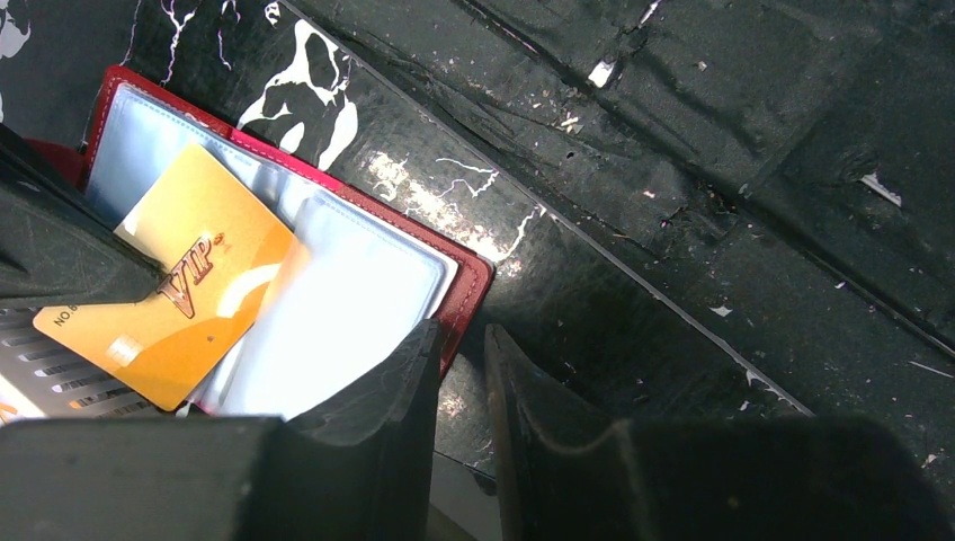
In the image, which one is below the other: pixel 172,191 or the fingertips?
The fingertips.
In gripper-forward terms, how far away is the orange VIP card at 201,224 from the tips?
0.035 m.
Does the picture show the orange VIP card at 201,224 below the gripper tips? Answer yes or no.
No.
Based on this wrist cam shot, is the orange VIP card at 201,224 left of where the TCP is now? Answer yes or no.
Yes.
